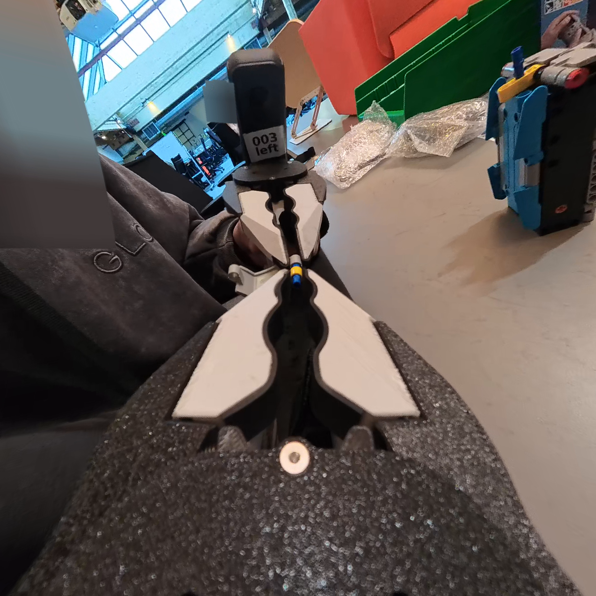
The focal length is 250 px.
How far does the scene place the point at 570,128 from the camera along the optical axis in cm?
15.5

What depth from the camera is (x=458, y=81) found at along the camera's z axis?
423mm

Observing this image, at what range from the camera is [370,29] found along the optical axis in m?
0.547

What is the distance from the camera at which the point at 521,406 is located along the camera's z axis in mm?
140

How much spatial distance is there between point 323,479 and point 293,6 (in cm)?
718.9

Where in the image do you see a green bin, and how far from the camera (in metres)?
(451, 63), 0.403 metres

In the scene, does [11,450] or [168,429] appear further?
[11,450]

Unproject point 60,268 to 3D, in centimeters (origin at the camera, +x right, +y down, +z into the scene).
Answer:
(-18.8, -2.4, 19.9)

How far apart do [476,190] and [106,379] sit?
41.6cm

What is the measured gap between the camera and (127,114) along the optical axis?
4.965m

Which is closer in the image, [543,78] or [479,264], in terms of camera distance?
[543,78]

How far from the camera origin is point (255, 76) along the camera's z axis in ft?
0.641

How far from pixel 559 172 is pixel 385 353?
20.5 cm

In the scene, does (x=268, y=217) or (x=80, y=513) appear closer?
(x=80, y=513)

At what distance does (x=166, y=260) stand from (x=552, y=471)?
35.2 cm

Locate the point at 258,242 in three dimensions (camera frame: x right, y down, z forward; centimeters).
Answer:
(-2.7, -3.9, 17.4)

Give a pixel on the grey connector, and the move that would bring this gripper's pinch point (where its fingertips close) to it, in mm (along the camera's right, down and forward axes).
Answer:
(293, 260), offset (-2, -8, 3)

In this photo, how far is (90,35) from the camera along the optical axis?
332.1 cm

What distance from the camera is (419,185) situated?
0.351 metres
